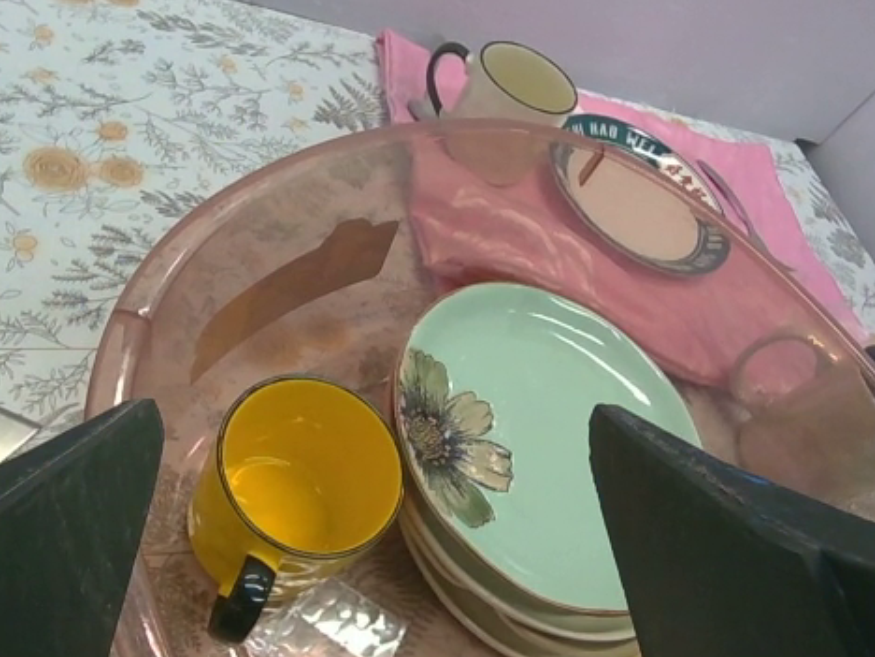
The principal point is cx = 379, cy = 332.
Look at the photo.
where's the yellow mug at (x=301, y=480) relative to the fingertips? xyz in m, axes x right, y down, z forward
=> (-0.041, 0.062, 0.249)
